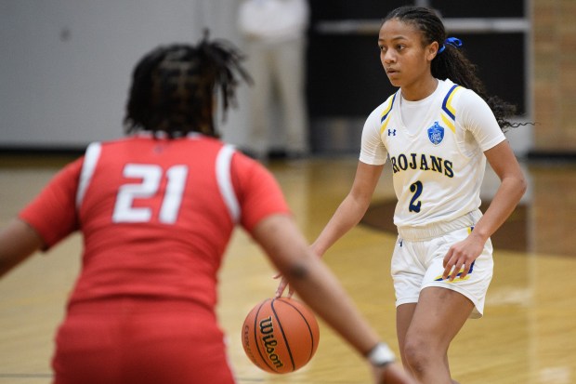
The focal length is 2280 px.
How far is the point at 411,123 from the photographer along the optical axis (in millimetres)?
8570

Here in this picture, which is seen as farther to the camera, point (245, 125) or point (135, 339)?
point (245, 125)

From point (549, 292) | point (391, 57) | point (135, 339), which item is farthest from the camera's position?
point (549, 292)

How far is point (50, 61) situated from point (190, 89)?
28450 mm

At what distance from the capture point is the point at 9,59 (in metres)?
33.9

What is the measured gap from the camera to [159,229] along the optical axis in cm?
518

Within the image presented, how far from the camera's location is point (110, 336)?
4996mm

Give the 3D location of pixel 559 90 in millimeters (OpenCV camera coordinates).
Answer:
(3590, -1338, 30109)

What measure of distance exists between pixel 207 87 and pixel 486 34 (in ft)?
83.7

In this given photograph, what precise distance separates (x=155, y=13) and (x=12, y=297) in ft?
58.0

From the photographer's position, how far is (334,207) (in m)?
22.6

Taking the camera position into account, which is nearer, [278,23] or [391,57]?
[391,57]

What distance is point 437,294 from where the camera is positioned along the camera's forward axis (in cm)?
808

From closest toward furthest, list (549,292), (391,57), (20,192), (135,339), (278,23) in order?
(135,339)
(391,57)
(549,292)
(20,192)
(278,23)

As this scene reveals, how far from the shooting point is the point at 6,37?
33.8 metres

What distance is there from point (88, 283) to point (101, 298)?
0.07 m

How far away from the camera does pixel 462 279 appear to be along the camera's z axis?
8.10 m

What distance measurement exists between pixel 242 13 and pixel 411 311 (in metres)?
21.8

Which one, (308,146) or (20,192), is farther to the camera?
(308,146)

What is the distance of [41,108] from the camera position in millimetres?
33781

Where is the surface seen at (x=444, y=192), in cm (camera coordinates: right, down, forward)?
(58, 0, 837)

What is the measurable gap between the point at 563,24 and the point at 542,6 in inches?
15.0

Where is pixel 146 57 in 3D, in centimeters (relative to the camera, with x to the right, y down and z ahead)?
(-35, -33, 561)
